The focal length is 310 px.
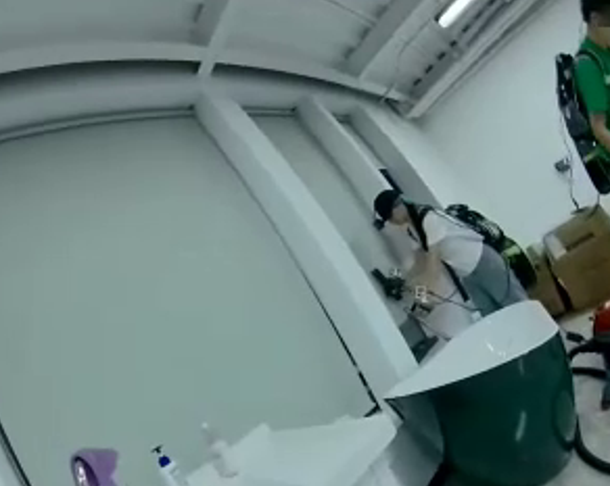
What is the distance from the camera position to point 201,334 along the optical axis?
1156 mm

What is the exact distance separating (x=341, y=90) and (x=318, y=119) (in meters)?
0.783

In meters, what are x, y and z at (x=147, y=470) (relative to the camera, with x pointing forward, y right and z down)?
(0.746, -0.482, 0.728)

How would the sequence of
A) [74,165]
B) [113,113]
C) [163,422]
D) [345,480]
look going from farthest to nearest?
[113,113], [74,165], [163,422], [345,480]

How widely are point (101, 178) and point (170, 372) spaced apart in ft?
3.157

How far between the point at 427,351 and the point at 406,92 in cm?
304.2

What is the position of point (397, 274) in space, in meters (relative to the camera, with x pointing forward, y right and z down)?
(2.230, 0.635, 0.194)

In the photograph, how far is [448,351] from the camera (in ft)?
5.392

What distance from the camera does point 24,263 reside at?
0.871 metres

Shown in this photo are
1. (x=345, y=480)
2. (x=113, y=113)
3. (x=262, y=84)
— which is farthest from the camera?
(x=262, y=84)

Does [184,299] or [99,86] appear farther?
[99,86]

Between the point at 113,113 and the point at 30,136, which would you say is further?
the point at 113,113

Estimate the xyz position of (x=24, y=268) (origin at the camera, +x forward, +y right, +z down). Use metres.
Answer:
(0.862, -0.999, 0.024)

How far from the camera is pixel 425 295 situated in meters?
2.199

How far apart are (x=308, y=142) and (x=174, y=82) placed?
1.100 metres

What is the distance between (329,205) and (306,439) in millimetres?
1676

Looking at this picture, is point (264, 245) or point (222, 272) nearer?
point (222, 272)

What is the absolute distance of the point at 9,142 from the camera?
110.9 cm

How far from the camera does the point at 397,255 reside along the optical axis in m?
2.412

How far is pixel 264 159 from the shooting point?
1781mm

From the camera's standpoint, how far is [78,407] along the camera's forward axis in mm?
727

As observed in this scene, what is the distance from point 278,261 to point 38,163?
4.128 ft

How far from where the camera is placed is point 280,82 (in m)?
2.488
